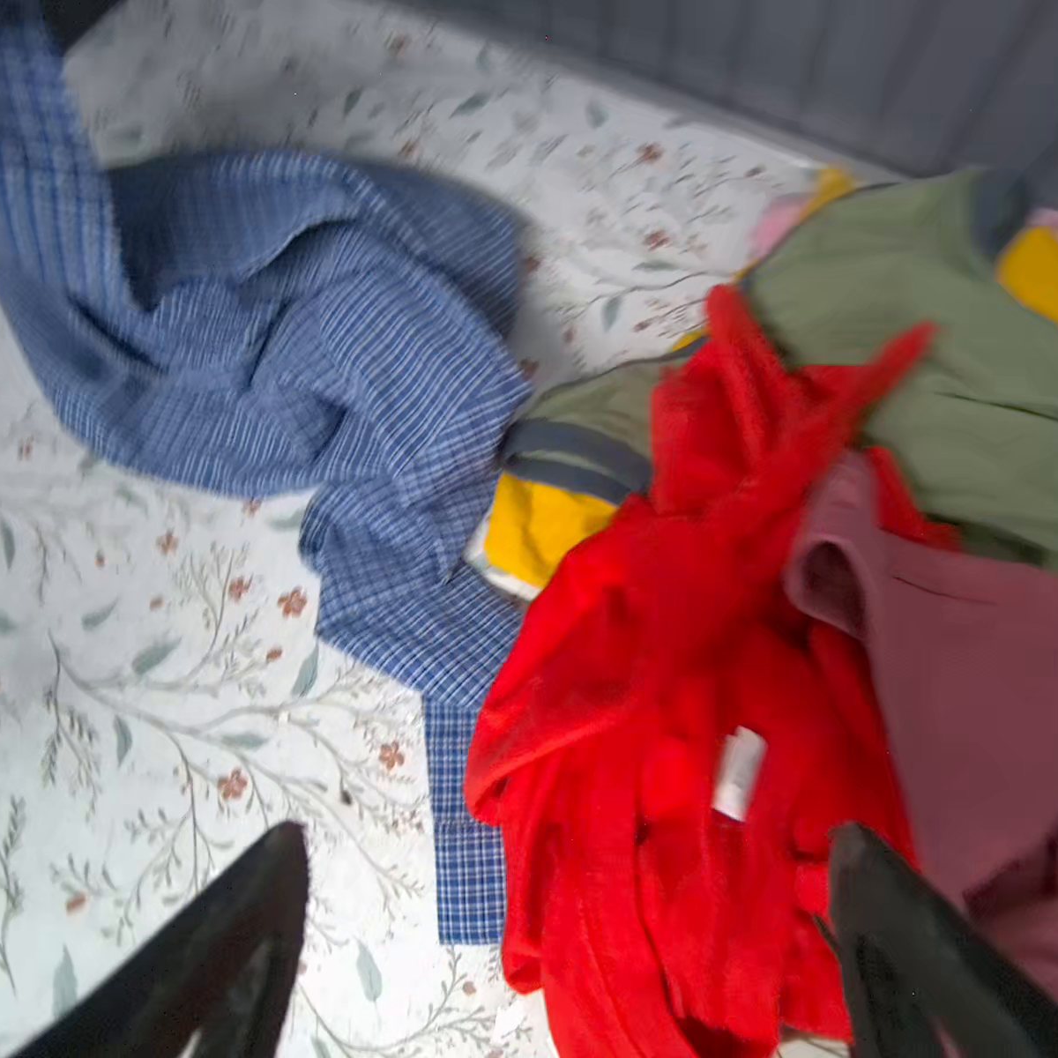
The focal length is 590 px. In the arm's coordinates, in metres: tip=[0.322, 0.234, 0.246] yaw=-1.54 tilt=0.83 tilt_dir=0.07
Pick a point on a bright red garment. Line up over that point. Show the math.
Bright red garment: pixel (664, 901)
Where the gripper would land: (585, 796)
Error right in the picture ~ 0.029 m
Error up in the picture ~ -0.033 m
Picture right, in the arm's axes = (cos(yaw), sin(yaw)) = (cos(-1.54), sin(-1.54)) = (0.031, -1.000)
Picture up, in the arm's axes = (-sin(yaw), cos(yaw)) = (1.000, 0.031)
Move = error right * picture right + error up * picture up = 0.029 * (0.031, -1.000) + (-0.033) * (1.000, 0.031) = (-0.032, -0.030) m
Target = tip + move = (0.322, 0.234) + (-0.032, -0.030) = (0.290, 0.204) m
Distance to move = sqrt((-0.032)**2 + (-0.030)**2) = 0.044 m
Lined up before the move (within 0.02 m)? 0.044 >= 0.02, so no
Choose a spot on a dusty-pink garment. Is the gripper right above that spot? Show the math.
Dusty-pink garment: pixel (969, 629)
Where the gripper would land: (585, 796)
Error right in the picture ~ 0.148 m
Error up in the picture ~ 0.054 m
Picture right, in the arm's axes = (cos(yaw), sin(yaw)) = (cos(-1.54), sin(-1.54)) = (0.031, -1.000)
Picture up, in the arm's axes = (-sin(yaw), cos(yaw)) = (1.000, 0.031)
Move = error right * picture right + error up * picture up = 0.148 * (0.031, -1.000) + 0.054 * (1.000, 0.031) = (0.059, -0.146) m
Target = tip + move = (0.322, 0.234) + (0.059, -0.146) = (0.381, 0.088) m
Distance to move = sqrt(0.059**2 + (-0.146)**2) = 0.157 m
Lined up (within 0.02 m)? 0.157 >= 0.02, so no
